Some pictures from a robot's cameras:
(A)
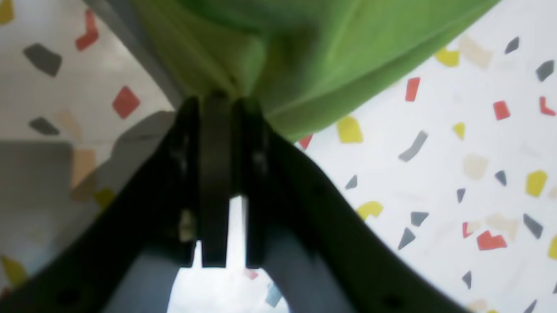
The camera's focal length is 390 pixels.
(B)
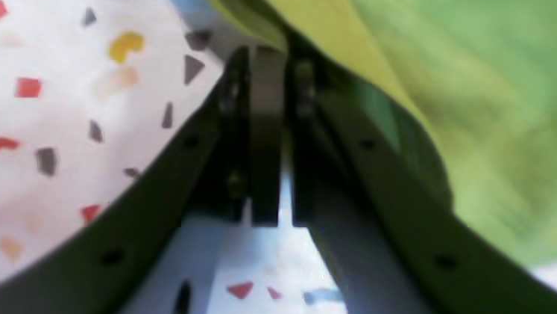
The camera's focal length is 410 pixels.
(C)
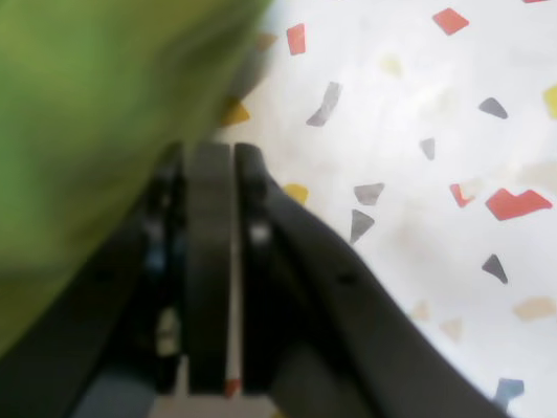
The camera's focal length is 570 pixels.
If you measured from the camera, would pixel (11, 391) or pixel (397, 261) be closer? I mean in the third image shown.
pixel (11, 391)
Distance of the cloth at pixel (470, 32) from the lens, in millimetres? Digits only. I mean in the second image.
125
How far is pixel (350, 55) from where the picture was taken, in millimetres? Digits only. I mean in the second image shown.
113
